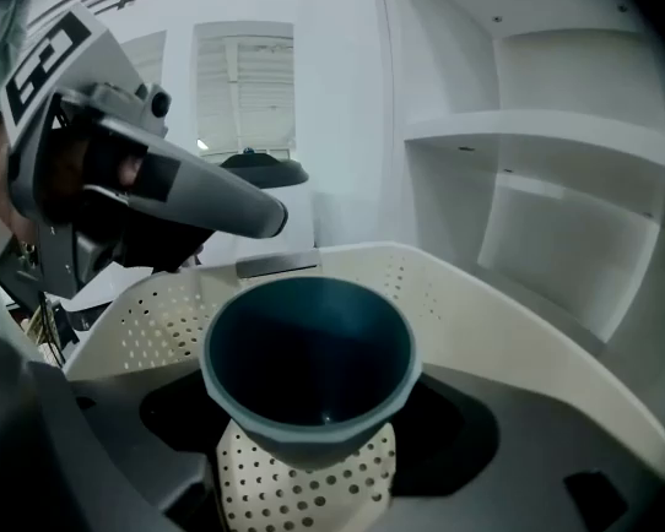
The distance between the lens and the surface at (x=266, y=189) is 0.591 m.
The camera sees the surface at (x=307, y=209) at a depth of 0.724 m.
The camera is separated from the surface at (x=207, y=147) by 3.550 m.
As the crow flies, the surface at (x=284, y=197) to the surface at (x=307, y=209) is 0.118 m.
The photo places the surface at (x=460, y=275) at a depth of 0.128 m.
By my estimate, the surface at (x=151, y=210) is 0.057 m from the camera.
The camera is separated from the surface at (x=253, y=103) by 2.523 m.
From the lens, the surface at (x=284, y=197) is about 0.634 m away.
